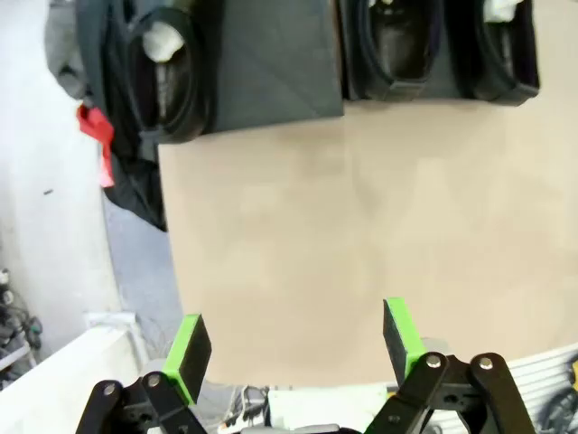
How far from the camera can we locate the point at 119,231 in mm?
1431

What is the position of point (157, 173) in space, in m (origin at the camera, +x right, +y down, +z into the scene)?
(-0.366, -0.134, 0.834)

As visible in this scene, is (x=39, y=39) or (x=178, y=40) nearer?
(x=178, y=40)

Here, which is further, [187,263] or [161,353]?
[161,353]

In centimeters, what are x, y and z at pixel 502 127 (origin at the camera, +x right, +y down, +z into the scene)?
(28.0, -12.6, 36.4)

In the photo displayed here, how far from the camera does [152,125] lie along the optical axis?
0.29 meters

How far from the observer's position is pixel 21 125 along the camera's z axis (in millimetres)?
1454

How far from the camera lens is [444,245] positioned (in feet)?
1.31

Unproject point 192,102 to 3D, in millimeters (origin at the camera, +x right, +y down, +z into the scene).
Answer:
(-87, -105, 265)

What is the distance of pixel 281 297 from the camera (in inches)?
17.19

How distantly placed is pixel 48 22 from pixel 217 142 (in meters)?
0.64

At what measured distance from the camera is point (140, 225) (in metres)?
1.41

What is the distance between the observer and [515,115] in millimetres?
358

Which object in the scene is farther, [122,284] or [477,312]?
[122,284]

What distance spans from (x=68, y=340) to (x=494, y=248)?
2.23 meters

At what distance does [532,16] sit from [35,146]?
2.15m

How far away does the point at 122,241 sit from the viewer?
1.44 metres

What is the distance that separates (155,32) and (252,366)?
1.477 ft

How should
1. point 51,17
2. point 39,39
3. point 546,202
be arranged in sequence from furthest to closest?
1. point 39,39
2. point 51,17
3. point 546,202

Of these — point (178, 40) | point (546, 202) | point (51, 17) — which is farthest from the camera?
point (51, 17)

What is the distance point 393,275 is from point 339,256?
0.08 metres

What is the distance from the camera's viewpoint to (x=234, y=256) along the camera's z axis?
43.5 centimetres

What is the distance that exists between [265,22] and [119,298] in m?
1.59
